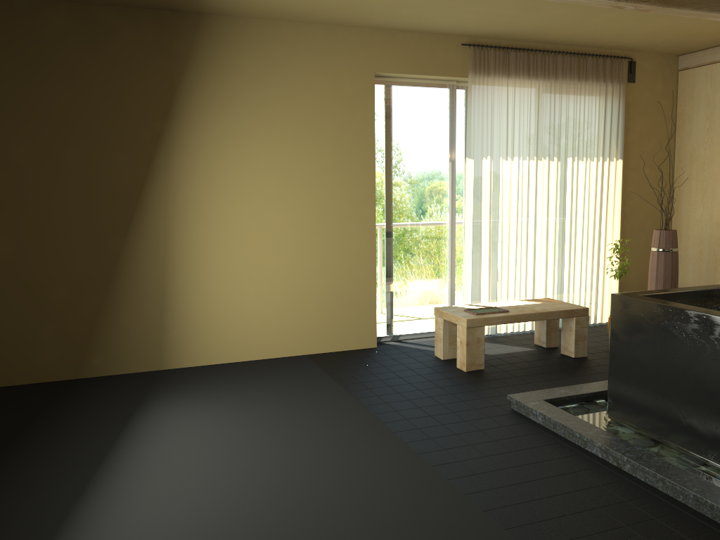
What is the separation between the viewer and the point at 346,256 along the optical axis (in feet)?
17.1

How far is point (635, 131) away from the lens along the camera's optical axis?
6.14m

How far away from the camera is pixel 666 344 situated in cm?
318

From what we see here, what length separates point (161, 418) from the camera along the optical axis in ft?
12.2

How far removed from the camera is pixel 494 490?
279 cm

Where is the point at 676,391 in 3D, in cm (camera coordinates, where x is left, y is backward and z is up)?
(-159, -313, -66)

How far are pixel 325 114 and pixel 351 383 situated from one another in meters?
2.14

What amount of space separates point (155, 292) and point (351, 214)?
1667 mm

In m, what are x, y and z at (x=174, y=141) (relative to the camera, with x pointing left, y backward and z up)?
(1.38, -4.63, 0.88)

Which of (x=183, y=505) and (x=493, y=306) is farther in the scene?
(x=493, y=306)

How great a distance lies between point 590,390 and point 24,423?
3.44m

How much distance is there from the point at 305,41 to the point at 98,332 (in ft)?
8.93

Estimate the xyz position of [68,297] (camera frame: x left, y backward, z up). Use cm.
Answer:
(210, -448, -27)

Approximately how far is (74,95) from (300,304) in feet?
7.44

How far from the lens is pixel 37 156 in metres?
4.33

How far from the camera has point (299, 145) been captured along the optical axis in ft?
16.3

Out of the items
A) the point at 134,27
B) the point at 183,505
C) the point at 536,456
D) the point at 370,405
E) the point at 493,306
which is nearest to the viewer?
the point at 183,505

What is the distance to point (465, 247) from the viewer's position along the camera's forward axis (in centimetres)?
555

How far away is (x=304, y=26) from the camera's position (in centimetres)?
489

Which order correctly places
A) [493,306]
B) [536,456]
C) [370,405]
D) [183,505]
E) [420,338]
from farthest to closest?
[420,338]
[493,306]
[370,405]
[536,456]
[183,505]

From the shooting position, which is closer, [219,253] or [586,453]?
[586,453]

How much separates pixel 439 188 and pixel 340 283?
1.29 metres

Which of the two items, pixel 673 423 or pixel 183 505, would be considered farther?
pixel 673 423
